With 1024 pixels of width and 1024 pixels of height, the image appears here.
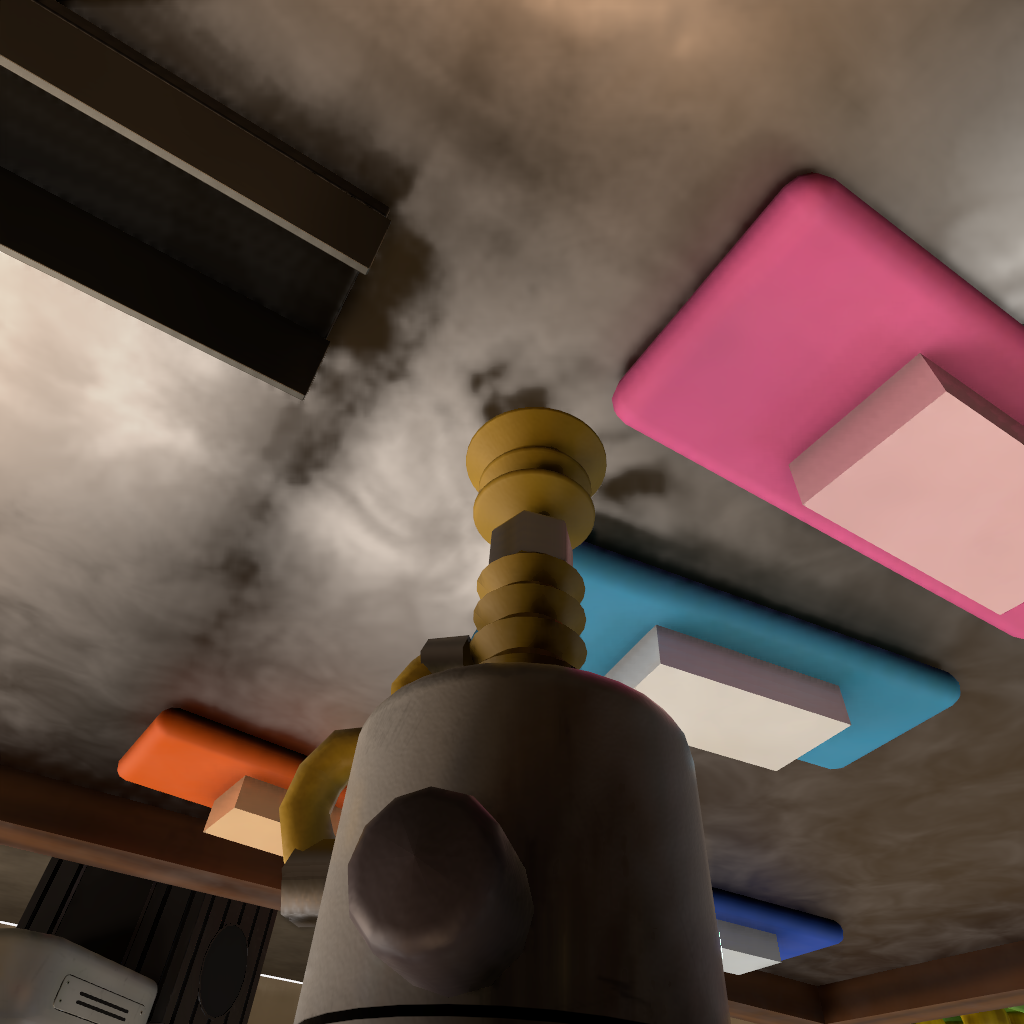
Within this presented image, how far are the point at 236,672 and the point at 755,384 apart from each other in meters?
0.370

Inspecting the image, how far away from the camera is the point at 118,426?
1.051 ft

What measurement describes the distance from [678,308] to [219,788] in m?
0.487

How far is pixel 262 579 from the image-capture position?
0.391 m

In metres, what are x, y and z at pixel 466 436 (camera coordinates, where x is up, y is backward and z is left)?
(0.034, -0.313, 0.020)

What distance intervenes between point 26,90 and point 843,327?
0.276 meters

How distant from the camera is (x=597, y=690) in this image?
2.78 inches

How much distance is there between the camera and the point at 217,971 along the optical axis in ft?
3.238

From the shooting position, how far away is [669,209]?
0.786 ft

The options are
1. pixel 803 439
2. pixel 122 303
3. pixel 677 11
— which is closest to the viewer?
pixel 677 11

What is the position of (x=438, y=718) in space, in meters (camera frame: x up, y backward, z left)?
(-0.020, -0.069, 0.007)

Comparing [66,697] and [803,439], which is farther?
[66,697]

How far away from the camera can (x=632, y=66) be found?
211 millimetres

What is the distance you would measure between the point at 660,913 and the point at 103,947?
3.970 feet

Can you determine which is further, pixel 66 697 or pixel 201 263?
pixel 66 697

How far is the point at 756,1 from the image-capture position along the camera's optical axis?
7.82 inches

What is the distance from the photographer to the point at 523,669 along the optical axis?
7.1cm

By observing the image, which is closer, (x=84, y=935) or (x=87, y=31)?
(x=87, y=31)

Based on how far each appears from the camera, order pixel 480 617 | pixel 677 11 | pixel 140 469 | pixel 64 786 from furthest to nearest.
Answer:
1. pixel 64 786
2. pixel 140 469
3. pixel 677 11
4. pixel 480 617

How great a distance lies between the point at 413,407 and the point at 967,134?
21.6 centimetres

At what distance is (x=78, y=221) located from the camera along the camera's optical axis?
0.238 metres

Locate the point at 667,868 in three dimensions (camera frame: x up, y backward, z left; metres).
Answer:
(-0.031, -0.062, -0.014)

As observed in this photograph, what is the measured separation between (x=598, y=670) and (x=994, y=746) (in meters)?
0.292
